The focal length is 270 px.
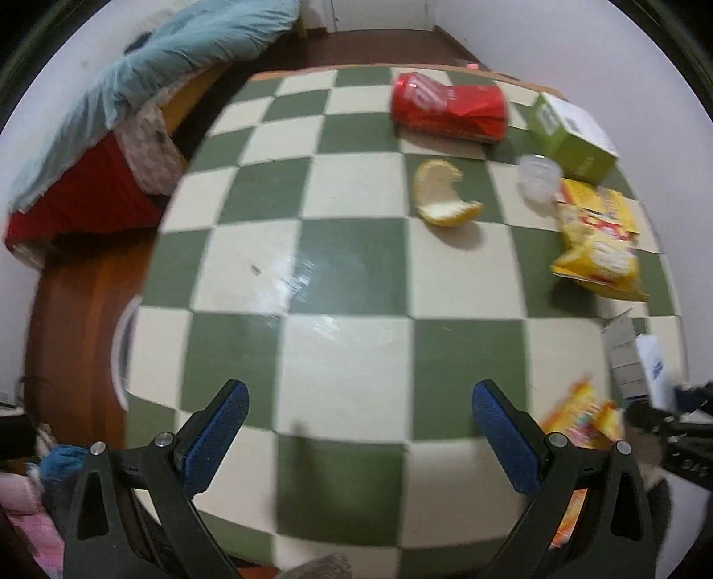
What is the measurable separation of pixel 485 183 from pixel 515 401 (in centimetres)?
18.4

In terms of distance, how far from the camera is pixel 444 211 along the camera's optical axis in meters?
0.183

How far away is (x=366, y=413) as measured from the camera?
15.9cm

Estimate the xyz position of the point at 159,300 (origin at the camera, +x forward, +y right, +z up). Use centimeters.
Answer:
(19.7, -17.8, 0.2)

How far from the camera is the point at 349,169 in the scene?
22.5cm

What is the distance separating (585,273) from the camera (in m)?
0.135

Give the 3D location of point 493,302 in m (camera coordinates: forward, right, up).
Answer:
(0.176, 0.094, 0.001)

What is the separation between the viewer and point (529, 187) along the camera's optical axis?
0.623 ft

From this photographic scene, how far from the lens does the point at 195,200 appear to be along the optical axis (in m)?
0.232

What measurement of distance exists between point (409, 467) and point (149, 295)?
256 mm

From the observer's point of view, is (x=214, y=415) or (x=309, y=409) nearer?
(x=214, y=415)

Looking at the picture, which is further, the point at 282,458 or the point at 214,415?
the point at 282,458

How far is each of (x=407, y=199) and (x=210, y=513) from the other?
0.294 meters

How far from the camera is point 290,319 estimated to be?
183 mm

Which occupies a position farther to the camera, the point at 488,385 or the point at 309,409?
the point at 309,409

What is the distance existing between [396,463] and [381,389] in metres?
0.049

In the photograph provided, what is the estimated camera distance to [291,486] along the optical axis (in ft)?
0.477

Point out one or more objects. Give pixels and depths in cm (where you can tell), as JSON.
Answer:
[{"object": "clear plastic cup", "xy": [536, 176]}, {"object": "blue blanket", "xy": [156, 58]}, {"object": "yellow fruit peel", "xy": [441, 196], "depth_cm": 18.6}, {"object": "red cloth", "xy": [85, 196]}, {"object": "crushed red can", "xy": [448, 108], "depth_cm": 18.2}, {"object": "green-and-cream checkered table", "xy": [348, 276], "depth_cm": 19.0}]
